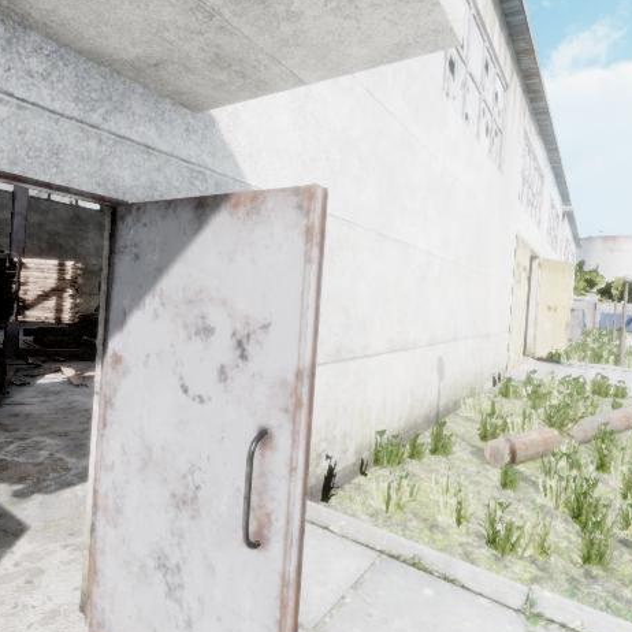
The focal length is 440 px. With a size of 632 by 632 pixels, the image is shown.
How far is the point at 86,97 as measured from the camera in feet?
6.35

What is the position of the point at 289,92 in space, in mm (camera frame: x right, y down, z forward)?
(-206, -1679, 3203)

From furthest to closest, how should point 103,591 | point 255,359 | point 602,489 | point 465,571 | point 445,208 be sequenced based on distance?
point 445,208 > point 602,489 > point 465,571 > point 103,591 > point 255,359

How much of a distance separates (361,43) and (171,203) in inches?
40.4

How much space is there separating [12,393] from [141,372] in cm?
597

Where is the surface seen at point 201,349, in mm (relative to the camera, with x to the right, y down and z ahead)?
(-474, 135, 1790)

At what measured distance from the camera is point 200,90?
2190mm

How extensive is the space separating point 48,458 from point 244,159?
3572 millimetres

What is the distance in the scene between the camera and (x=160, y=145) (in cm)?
230

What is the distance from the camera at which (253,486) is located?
164 centimetres

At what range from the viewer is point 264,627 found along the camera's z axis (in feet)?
5.30

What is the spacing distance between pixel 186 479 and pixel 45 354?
30.1ft

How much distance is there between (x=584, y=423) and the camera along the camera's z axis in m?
6.63

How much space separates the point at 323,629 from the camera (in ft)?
8.42

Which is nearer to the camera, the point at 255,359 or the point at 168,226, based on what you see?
the point at 255,359

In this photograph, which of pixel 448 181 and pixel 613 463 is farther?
pixel 448 181

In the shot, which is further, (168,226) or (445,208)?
(445,208)

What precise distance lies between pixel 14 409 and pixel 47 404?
428mm

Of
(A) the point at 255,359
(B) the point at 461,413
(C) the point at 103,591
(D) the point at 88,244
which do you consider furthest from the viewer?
(D) the point at 88,244

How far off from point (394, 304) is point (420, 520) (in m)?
2.33

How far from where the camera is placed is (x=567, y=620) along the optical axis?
2.77 m

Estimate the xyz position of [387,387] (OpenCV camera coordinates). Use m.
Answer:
(0.84, 0.84, 5.28)

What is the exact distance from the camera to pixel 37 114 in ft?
5.81
